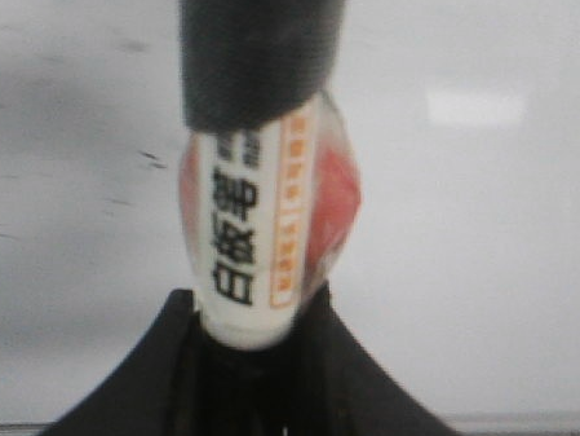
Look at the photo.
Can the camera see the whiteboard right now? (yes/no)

Yes

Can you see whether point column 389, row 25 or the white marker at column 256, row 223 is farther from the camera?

Point column 389, row 25

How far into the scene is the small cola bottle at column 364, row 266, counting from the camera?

Not in the image

